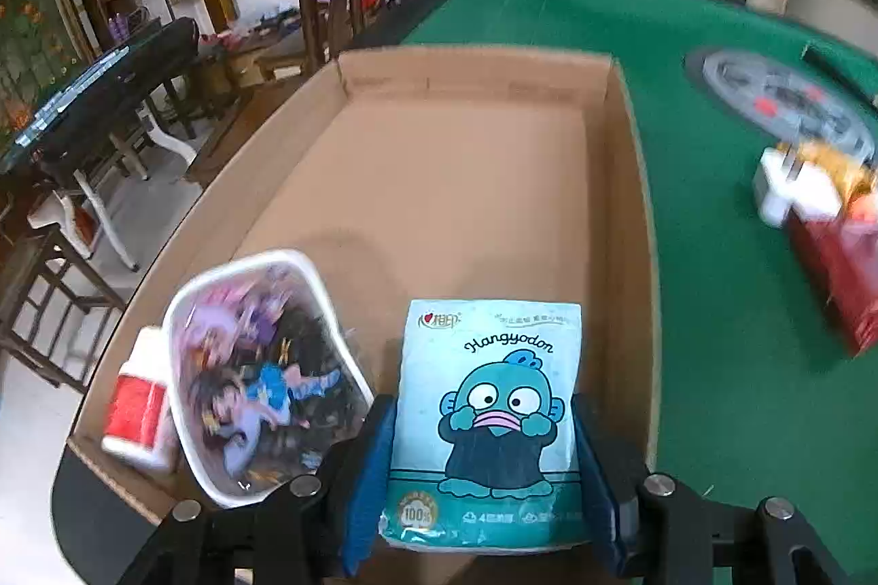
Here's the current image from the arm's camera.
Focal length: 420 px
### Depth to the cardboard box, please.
Roughly 22.9 centimeters from the viewpoint.

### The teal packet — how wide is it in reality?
Approximately 4.6 centimeters.

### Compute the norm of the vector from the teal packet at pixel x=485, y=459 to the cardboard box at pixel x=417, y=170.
I'd say 17.6 centimeters.

